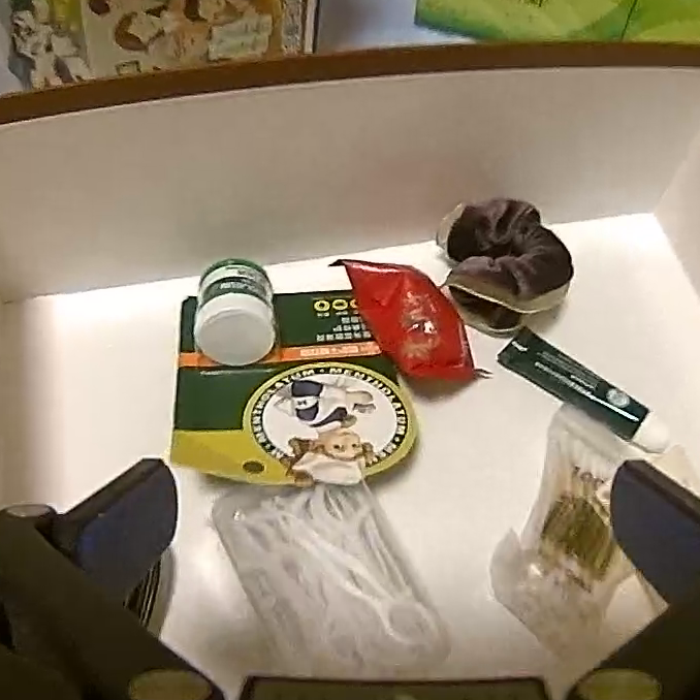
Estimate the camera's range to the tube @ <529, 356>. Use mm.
334 mm.
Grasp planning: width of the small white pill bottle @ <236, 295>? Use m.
0.030 m.
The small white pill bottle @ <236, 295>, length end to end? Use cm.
4.3 cm.
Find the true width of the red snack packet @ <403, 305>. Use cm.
3.4 cm.
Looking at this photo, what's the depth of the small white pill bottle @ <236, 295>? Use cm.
29.6 cm.
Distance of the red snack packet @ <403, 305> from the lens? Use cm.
31.0 cm.
